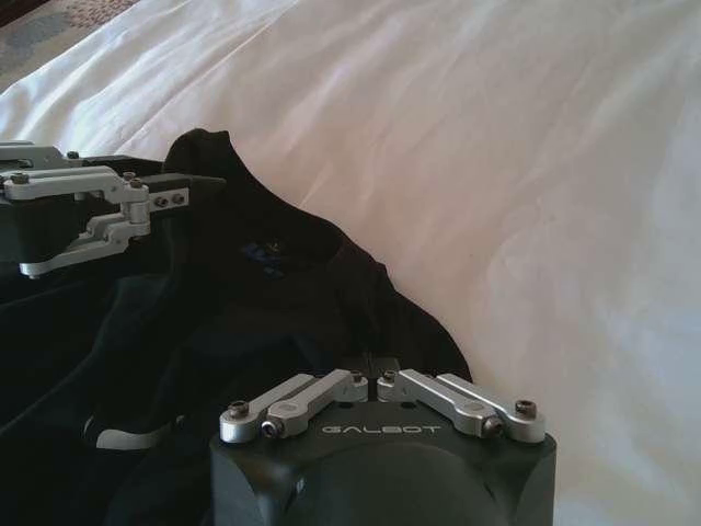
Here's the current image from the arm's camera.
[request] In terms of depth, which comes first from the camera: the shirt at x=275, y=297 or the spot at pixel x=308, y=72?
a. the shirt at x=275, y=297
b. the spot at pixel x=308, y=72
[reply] a
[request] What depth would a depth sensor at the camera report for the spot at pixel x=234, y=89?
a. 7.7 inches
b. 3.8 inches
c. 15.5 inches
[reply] c
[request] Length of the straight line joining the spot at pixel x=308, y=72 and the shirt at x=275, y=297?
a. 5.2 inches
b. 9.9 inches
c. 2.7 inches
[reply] b
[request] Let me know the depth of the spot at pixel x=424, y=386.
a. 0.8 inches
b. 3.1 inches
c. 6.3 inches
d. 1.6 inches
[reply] c
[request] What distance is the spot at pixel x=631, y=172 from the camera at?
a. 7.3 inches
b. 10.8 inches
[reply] b
